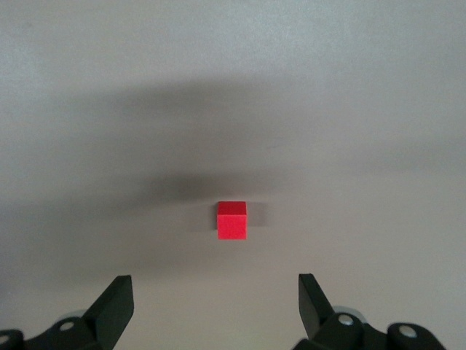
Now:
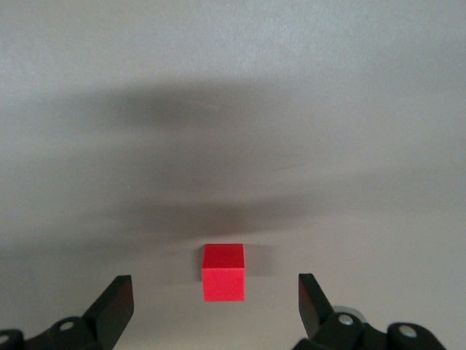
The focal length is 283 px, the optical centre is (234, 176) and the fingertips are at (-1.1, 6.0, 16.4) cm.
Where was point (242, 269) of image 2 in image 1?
[244, 215]
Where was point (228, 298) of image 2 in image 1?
[235, 237]
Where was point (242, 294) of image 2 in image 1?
[245, 234]
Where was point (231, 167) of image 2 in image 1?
[237, 146]
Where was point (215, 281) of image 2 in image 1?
[226, 224]
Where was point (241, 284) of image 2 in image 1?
[244, 226]
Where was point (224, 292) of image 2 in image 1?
[232, 232]
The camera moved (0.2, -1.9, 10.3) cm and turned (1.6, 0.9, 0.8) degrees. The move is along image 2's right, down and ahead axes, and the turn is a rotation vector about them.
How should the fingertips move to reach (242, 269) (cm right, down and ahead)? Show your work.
In image 1: (244, 215)
Lens distortion: small
Without the rotation = (244, 215) rotated by (-1.6, -0.9, -0.8) degrees = (240, 223)
Parallax in y = 223 - 269 = -46 px
Pixels from centre = 223 - 176 = 47 px
Depth = (focal length * move down - pixels from centre * move ahead) / parallax = (283 * (-1.9) - 47 * 10.3) / (-46) = (-537.7 - 484.1) / (-46) = -1021.8 / (-46) = 22.2 cm
Right of the camera = (x - centre x) * depth / focal length = (242 - 234) * 22.2 / 283 = 0.6 cm
Down from the camera = (y - centre y) * depth / focal length = (269 - 176) * 22.2 / 283 = 7.3 cm
Offset = (right, down, depth) - fingertips = (0.6, 7.3, 22.2) - (-1.1, 6.0, 16.4) = (1.7, 1.3, 5.8) cm
If I closed now, would that point be between the fingertips? no
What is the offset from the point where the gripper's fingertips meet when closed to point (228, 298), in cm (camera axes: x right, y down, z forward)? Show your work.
In image 1: (235, 237)
Lens distortion: small
Without the rotation = (235, 237) rotated by (-1.6, -0.9, -0.8) degrees = (231, 245)
Parallax in y = 245 - 298 = -53 px
Pixels from centre = 245 - 176 = 69 px
Depth = (focal length * move down - pixels from centre * move ahead) / parallax = (283 * (-1.9) - 69 * 10.3) / (-53) = (-537.7 - 710.7) / (-53) = -1248.4 / (-53) = 23.6 cm
Right of the camera = (x - centre x) * depth / focal length = (228 - 234) * 23.6 / 283 = -0.5 cm
Down from the camera = (y - centre y) * depth / focal length = (298 - 176) * 23.6 / 283 = 10.2 cm
Offset = (right, down, depth) - fingertips = (-0.5, 10.2, 23.6) - (-1.1, 6.0, 16.4) = (0.6, 4.2, 7.2) cm
If I closed now, would that point be between the fingertips? no
